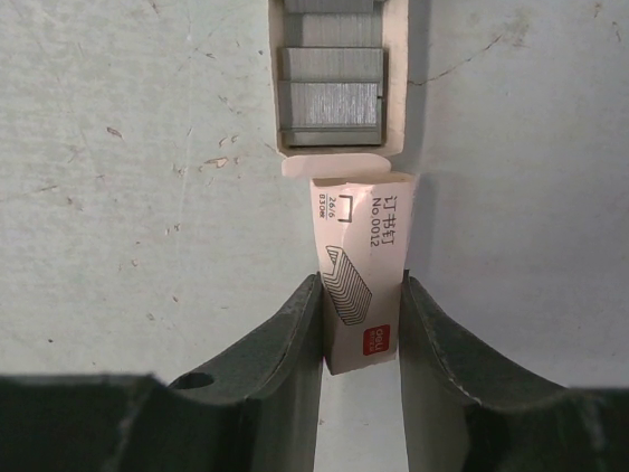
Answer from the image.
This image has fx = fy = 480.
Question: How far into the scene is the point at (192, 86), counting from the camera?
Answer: 135 millimetres

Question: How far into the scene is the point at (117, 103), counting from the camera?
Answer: 137 millimetres

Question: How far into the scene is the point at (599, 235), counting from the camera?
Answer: 149 millimetres

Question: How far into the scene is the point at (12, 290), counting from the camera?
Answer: 158 millimetres

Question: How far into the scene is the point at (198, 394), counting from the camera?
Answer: 66 millimetres

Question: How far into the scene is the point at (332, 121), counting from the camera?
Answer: 128 millimetres

